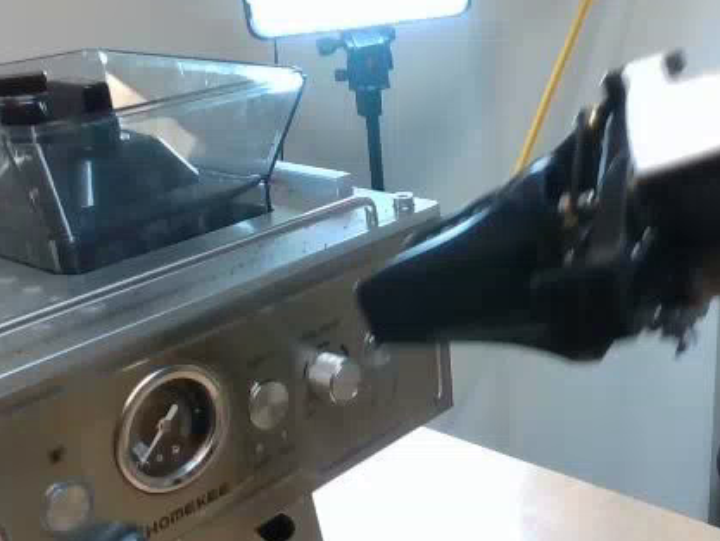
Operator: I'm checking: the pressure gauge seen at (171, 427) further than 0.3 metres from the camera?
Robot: Yes.
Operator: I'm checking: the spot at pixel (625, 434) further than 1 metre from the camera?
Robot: Yes.
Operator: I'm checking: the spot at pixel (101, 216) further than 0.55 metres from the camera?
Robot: No.
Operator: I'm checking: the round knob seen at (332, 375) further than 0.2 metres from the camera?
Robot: Yes.
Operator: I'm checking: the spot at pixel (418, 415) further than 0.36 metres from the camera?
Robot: Yes.
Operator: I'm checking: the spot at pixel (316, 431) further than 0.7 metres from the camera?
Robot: No.
